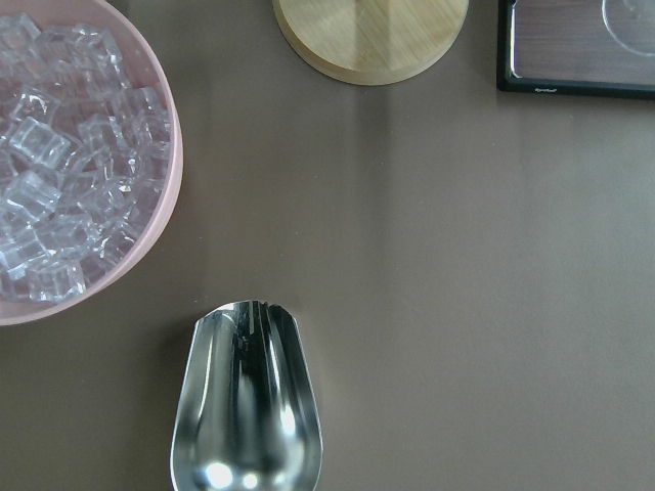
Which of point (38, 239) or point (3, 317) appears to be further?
point (38, 239)

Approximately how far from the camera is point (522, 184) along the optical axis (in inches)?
14.05

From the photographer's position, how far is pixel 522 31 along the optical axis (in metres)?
0.36

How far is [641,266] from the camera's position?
1.156 ft

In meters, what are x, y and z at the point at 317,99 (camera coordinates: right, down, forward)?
(-0.008, -0.110, 0.361)

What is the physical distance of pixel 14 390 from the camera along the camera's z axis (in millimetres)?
344

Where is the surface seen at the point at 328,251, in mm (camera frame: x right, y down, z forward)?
(-1, 5, 353)

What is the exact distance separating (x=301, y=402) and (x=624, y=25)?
368mm

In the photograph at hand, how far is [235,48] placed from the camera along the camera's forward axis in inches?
14.33

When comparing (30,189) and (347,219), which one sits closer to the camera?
(30,189)

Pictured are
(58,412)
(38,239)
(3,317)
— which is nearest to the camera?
(3,317)

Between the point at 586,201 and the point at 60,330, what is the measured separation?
0.40 m

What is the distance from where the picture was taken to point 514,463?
1.120 ft

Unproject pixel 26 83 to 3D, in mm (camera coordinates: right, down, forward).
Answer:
(-201, -107, 313)

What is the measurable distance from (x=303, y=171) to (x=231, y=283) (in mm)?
100

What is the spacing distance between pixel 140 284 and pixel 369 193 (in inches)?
7.22

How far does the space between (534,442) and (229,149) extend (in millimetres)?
311

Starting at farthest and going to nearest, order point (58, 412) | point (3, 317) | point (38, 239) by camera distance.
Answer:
point (58, 412) → point (38, 239) → point (3, 317)

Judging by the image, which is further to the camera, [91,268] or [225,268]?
[225,268]

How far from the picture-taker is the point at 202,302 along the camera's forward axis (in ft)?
1.15

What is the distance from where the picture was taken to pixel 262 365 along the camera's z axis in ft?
1.06

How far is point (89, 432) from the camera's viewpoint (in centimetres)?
34.2

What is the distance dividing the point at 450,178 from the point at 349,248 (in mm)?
93
